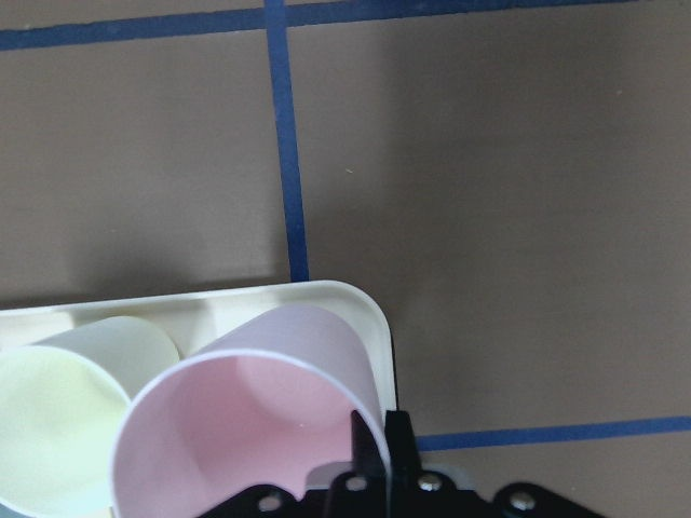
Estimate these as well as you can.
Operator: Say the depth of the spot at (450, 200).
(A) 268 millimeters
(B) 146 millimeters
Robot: (A) 268 millimeters
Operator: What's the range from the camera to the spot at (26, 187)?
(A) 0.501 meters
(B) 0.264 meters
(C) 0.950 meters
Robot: (B) 0.264 meters
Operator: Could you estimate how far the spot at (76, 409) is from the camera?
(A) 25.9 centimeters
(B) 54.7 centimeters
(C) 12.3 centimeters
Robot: (A) 25.9 centimeters
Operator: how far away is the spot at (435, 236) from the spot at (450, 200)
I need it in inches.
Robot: 0.8 inches
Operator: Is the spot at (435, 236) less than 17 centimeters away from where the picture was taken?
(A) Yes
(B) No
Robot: (B) No
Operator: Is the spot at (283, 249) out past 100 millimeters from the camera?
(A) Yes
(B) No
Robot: (A) Yes
